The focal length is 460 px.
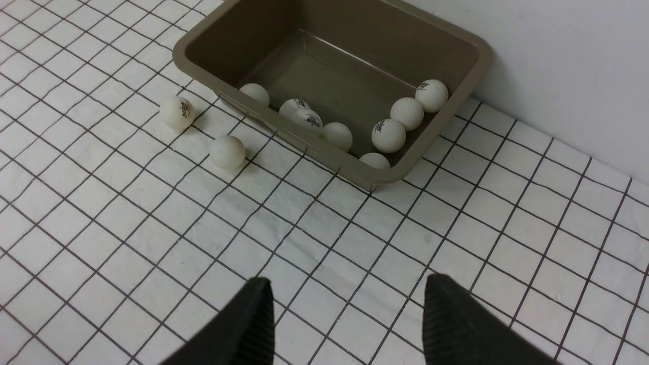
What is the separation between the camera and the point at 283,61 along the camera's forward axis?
0.64 m

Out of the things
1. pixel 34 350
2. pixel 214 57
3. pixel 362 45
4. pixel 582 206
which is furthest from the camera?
pixel 362 45

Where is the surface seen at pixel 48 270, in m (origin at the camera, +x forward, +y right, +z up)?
(0.493, -0.305, -0.085)

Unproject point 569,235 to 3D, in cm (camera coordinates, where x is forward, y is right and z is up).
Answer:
(50.4, 25.6, -4.9)

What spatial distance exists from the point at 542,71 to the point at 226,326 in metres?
0.52

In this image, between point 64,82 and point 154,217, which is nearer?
point 154,217

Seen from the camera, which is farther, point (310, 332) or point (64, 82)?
point (64, 82)

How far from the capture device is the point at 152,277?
48.8 cm

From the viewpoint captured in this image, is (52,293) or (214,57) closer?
(52,293)

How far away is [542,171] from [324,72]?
30.4 cm

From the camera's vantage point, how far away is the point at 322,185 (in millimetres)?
541

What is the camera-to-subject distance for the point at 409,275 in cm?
48.5

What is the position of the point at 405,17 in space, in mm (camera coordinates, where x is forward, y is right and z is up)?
(550, 85, 206)

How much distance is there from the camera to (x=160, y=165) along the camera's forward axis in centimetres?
55.9

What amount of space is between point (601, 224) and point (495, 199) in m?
0.12

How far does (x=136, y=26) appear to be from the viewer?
2.249ft

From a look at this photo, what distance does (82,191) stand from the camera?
0.54 metres

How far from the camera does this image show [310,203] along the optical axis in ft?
1.74

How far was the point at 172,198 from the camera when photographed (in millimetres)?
535

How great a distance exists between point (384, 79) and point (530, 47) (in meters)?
0.18

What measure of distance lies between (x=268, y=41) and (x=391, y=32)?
16.7 cm

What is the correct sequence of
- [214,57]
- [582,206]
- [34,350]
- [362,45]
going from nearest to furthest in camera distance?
[34,350], [582,206], [214,57], [362,45]

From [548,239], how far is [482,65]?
203mm
